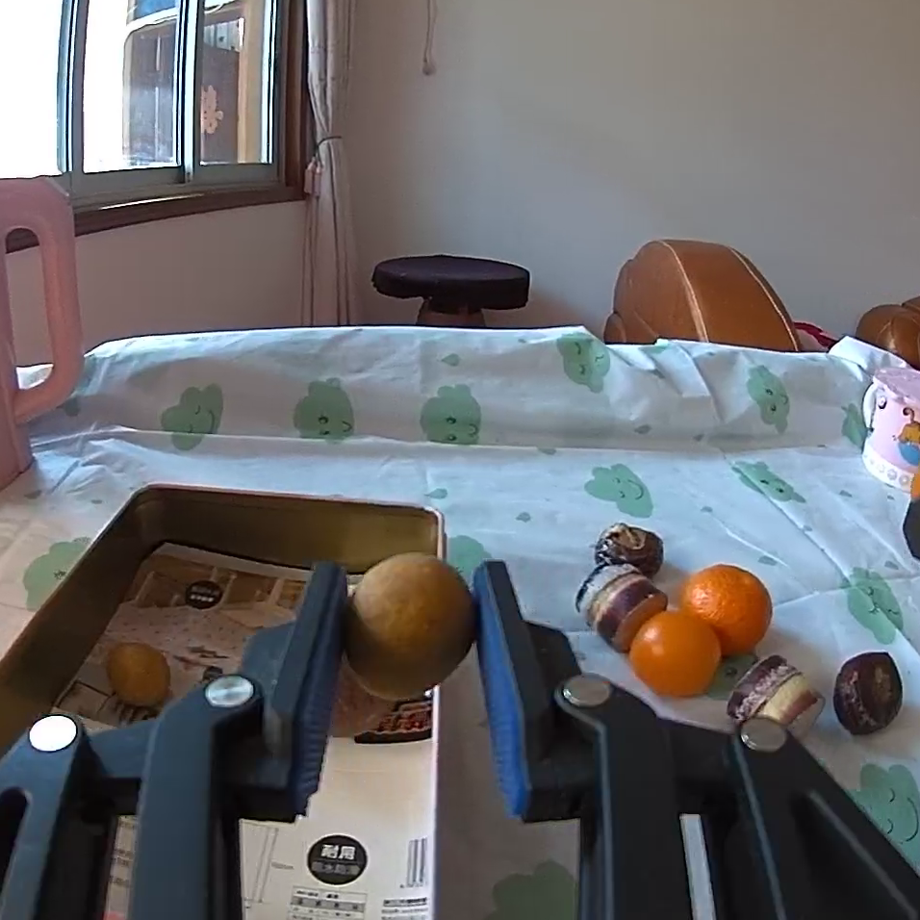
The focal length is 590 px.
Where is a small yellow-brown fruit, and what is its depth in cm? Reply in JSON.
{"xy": [140, 674], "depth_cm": 19.4}
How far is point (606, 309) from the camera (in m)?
2.469
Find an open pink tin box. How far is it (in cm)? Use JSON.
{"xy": [282, 510], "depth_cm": 27.0}
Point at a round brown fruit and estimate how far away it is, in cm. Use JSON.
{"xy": [409, 630], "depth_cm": 10.2}
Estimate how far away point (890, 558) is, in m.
0.287
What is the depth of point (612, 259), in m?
2.377
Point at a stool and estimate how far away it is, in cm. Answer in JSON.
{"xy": [450, 284], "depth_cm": 203.6}
